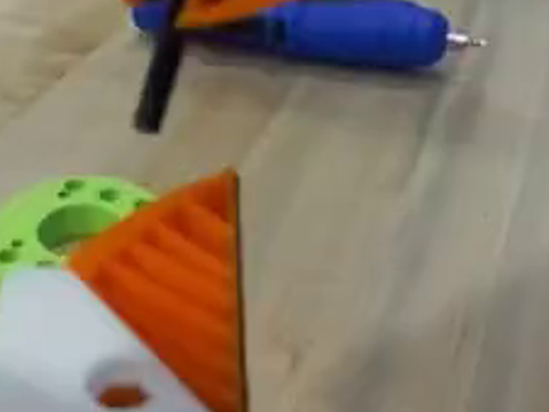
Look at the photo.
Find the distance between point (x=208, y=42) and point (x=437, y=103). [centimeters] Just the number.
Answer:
15.9
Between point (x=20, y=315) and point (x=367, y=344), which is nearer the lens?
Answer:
point (x=20, y=315)
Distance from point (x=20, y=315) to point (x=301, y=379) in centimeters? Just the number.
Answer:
23.7
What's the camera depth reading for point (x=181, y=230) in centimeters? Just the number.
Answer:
17.4
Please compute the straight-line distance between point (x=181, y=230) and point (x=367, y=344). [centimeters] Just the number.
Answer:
23.1
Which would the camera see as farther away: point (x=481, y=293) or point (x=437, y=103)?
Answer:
point (x=437, y=103)
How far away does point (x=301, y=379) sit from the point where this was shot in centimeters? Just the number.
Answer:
37.2
